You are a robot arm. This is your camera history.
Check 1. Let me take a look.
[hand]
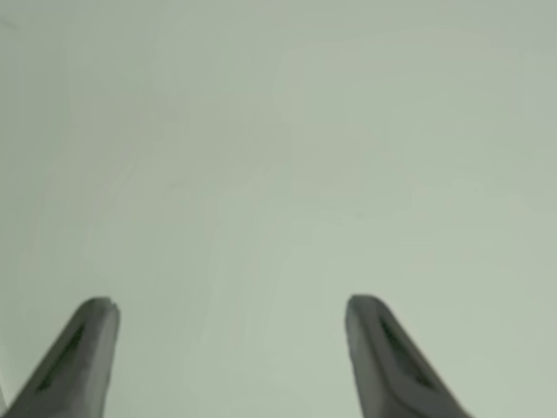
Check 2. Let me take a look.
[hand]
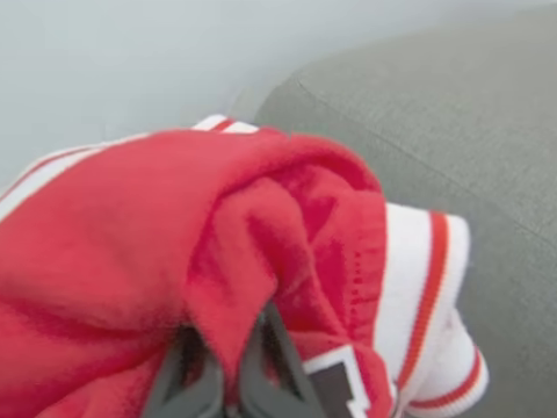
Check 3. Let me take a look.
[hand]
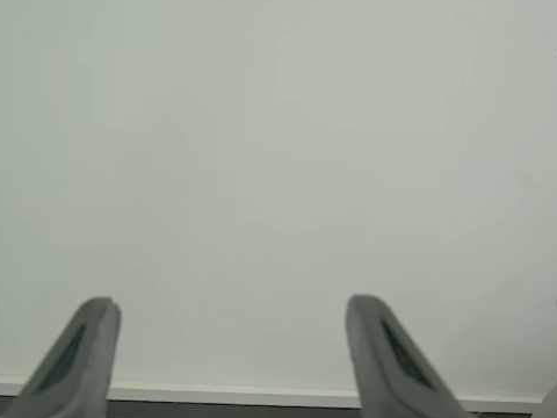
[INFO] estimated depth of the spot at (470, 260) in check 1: 765 mm
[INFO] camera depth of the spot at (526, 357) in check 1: 812 mm
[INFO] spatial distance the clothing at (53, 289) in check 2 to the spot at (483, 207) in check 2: 405 mm
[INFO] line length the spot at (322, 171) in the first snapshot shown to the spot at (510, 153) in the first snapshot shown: 225 mm
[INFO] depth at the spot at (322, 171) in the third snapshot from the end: 723 mm
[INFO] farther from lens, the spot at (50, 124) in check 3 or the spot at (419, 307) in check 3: the spot at (419, 307) in check 3
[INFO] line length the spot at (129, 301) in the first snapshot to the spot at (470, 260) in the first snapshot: 464 mm
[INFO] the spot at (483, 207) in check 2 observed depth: 447 mm
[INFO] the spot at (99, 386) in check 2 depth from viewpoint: 90 mm
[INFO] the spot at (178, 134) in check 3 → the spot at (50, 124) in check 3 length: 149 mm
